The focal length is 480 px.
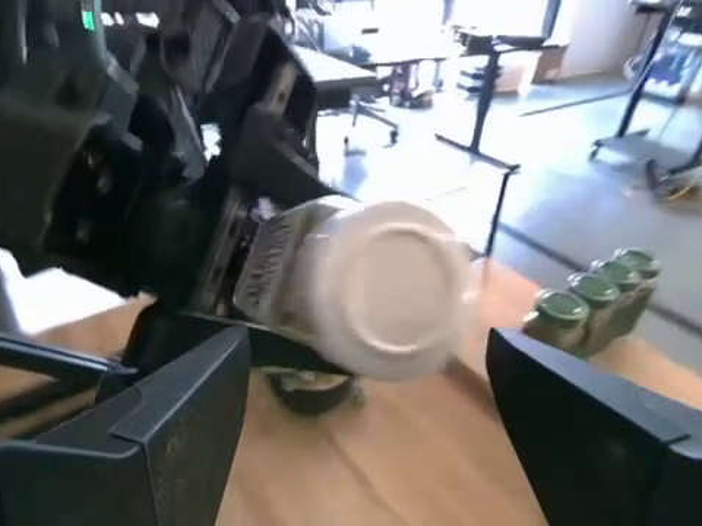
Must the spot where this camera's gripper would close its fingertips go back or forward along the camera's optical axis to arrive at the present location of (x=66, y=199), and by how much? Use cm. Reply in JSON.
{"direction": "forward", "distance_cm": 3.9}

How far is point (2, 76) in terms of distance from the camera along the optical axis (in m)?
0.184

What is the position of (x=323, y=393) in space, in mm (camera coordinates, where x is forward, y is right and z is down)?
(476, -28, 132)

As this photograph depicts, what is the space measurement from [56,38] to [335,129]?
3367mm

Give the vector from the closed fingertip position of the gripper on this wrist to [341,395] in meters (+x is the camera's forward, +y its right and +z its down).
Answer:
(0.389, -0.015, 0.121)

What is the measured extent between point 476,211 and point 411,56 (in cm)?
88.5

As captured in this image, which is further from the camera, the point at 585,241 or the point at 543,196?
the point at 543,196

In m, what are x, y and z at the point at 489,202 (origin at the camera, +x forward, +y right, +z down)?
(2.749, 0.785, -0.346)

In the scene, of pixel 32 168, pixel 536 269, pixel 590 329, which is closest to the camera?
pixel 32 168

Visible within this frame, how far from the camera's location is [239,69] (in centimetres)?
18.3

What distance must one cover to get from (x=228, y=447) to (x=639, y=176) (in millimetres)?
3662

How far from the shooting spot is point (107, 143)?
158mm

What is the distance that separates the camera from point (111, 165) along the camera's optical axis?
6.45 inches

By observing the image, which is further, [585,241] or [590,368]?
[585,241]

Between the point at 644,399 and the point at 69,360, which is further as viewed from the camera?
the point at 69,360

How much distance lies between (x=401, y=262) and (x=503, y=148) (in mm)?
3600

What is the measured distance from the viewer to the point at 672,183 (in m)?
2.980

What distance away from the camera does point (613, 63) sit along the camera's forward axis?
468.9cm

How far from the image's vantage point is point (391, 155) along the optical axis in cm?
325.8

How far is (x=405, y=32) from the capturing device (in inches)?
103.42

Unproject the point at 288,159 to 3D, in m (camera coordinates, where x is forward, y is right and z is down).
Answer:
(0.191, -0.025, -0.042)

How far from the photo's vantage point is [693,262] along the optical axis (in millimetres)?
2326

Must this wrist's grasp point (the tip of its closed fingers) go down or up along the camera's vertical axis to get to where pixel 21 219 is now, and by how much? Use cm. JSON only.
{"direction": "up", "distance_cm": 3.2}

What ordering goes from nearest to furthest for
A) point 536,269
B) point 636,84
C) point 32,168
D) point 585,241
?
1. point 32,168
2. point 536,269
3. point 585,241
4. point 636,84

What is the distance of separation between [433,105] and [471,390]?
12.814 feet

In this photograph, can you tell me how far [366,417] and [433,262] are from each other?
40.5 centimetres

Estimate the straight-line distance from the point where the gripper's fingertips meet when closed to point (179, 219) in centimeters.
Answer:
11.0
